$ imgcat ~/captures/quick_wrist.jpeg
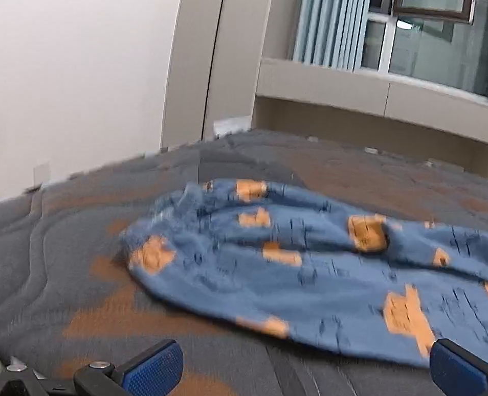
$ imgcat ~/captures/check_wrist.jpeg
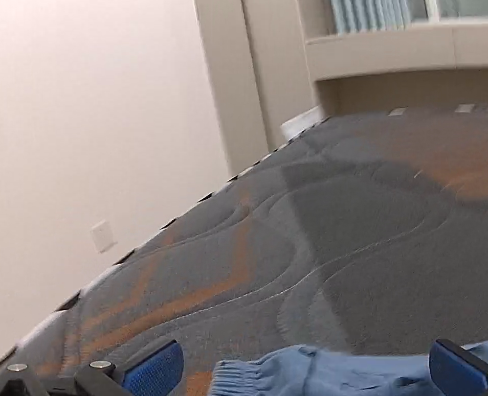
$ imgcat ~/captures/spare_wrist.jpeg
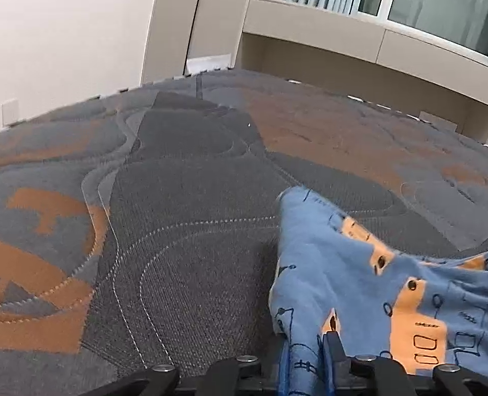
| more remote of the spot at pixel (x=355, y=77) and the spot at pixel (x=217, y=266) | the spot at pixel (x=355, y=77) |
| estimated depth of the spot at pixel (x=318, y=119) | 0.9 m |
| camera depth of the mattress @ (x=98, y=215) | 0.4 m |
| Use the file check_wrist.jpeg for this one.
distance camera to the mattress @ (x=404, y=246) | 0.3 m |
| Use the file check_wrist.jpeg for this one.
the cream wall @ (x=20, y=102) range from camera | 1.1 m |
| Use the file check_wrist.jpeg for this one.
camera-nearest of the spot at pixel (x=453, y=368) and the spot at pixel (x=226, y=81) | the spot at pixel (x=453, y=368) |
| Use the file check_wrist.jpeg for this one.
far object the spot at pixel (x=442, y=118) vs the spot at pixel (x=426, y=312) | the spot at pixel (x=442, y=118) |
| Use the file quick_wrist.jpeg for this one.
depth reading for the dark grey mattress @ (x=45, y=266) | 0.3 m |
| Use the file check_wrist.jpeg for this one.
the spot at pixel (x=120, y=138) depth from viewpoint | 1.5 m |
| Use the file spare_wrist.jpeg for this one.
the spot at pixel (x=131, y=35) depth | 1.9 m |
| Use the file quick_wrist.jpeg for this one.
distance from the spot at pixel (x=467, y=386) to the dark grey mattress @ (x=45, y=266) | 0.4 m |
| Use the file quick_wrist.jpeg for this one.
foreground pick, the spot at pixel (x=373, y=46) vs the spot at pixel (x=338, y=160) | the spot at pixel (x=338, y=160) |
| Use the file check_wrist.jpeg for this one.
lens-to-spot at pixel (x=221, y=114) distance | 2.1 m |
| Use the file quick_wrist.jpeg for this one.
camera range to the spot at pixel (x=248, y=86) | 2.1 m |
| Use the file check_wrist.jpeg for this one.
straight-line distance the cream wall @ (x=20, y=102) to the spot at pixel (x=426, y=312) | 1.3 m |
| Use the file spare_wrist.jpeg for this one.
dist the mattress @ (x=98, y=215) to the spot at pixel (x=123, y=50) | 1.8 m |
